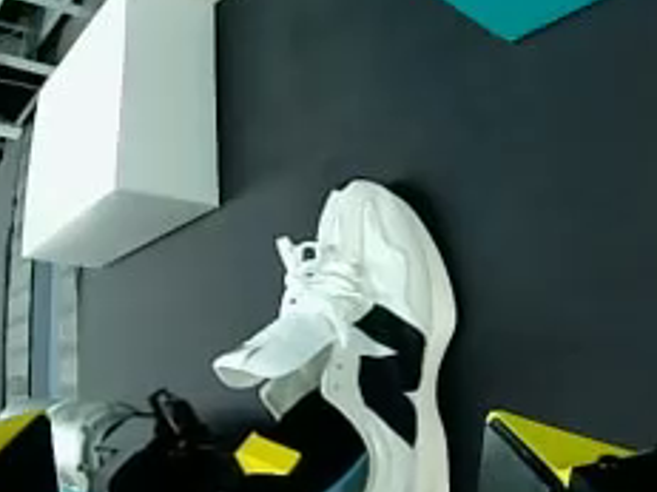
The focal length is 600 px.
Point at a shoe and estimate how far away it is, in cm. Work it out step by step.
Location: (362, 328)
Edge pixels: (271, 409), (454, 326)
Apparent size = √((454 − 271)² + (409 − 326)²) = 201 px
Physical size ≈ 15.2 cm
Depth = focal length × physical size / apparent size = 600 × 15.2 / 201 = 45.4 cm
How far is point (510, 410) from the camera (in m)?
0.38
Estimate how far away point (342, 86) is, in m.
0.58
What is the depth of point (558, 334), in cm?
36.9
